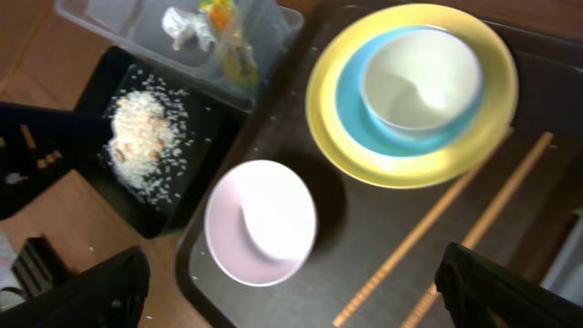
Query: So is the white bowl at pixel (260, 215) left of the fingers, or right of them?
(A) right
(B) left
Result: (B) left
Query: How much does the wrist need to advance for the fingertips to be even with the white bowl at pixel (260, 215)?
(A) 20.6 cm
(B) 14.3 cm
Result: (A) 20.6 cm
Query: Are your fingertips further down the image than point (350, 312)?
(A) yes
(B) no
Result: (B) no
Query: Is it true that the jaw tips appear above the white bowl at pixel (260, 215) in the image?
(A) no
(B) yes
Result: (A) no
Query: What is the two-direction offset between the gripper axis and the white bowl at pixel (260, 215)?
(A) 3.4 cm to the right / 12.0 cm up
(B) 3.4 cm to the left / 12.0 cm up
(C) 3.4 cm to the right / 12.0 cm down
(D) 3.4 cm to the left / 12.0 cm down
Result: (D) 3.4 cm to the left / 12.0 cm down
